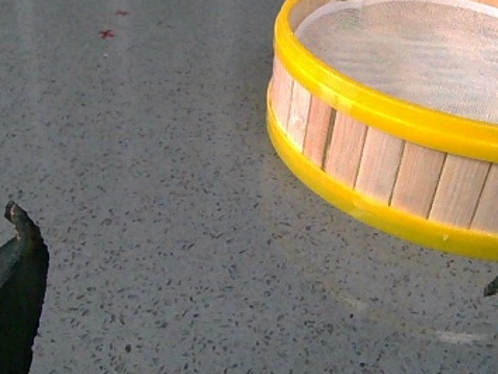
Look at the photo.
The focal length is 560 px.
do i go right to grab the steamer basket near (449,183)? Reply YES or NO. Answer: YES
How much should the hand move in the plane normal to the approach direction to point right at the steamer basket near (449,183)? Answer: right: 3.4 inches; down: 2.8 inches
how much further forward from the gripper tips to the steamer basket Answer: 4.6 inches
